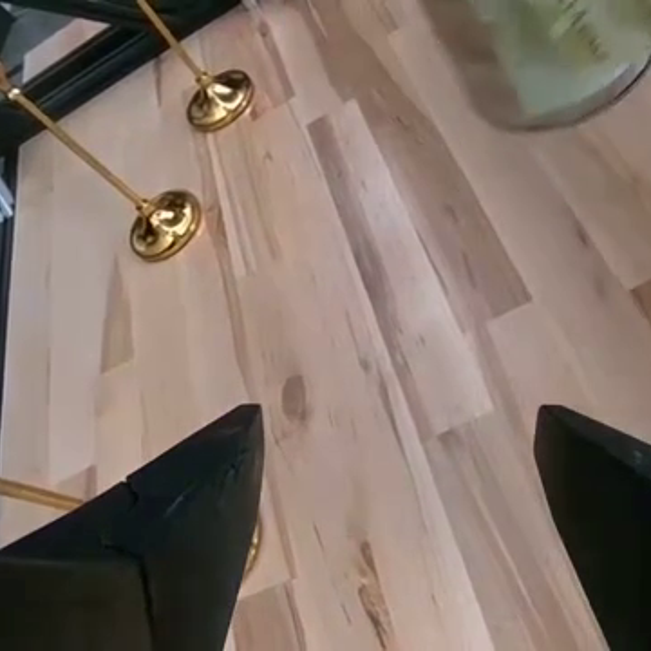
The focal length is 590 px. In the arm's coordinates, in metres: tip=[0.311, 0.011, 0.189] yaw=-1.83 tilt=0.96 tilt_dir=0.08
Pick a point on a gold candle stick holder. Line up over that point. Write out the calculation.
Gold candle stick holder: at (169, 214)
Spot straight below the gripper: (567, 564)
Error right in the image ≈ -0.259 m
Error up in the image ≈ 0.276 m
Image right, in the arm's axes = (cos(yaw), sin(yaw)) = (cos(-1.83), sin(-1.83)) = (-0.256, -0.967)
Image up, in the arm's axes = (-sin(yaw), cos(yaw)) = (0.967, -0.256)
Move = error right · image right + error up · image up = -0.259 · (-0.256, -0.967) + 0.276 · (0.967, -0.256) = (0.333, 0.180) m
New position = tip + move = (0.311, 0.011) + (0.333, 0.180) = (0.644, 0.191) m
Length of the move = √(0.333² + 0.180²) = 0.379 m
Lined up already (within 0.02 m)? 0.379 ≥ 0.02, so no
